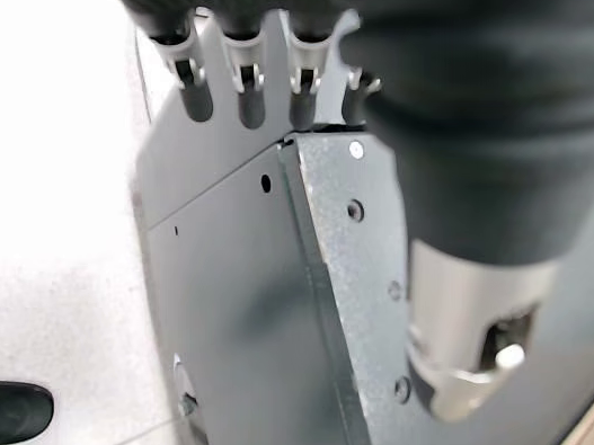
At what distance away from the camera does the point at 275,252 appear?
21.7 centimetres

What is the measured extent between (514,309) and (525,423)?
24.9 cm

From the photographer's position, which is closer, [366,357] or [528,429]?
[366,357]

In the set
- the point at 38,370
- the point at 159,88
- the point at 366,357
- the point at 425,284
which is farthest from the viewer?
the point at 159,88

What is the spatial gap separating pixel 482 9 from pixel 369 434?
0.184m

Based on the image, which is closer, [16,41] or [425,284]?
[425,284]

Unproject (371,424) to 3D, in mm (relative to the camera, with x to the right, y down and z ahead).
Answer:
(37, 102, 174)

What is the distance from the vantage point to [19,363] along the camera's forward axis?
0.444 meters

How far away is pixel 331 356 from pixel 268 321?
0.211 feet

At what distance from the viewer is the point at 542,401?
263 mm

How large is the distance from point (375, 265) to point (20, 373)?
1.634 feet

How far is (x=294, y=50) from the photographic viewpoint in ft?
0.437

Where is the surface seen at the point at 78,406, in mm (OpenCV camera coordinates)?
(-298, 251, 468)

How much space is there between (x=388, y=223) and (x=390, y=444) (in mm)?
119

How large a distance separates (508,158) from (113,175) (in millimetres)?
598

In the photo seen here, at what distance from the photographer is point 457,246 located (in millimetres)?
64

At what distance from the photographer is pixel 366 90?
0.146 m

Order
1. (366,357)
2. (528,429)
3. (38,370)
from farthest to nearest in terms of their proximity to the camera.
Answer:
1. (38,370)
2. (528,429)
3. (366,357)

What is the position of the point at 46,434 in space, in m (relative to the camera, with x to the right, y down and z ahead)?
(-0.326, 0.277, 0.445)

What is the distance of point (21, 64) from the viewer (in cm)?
52.3

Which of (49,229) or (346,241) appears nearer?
(346,241)

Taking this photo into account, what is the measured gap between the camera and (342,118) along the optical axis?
0.200m

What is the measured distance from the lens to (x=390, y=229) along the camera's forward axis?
0.213 m
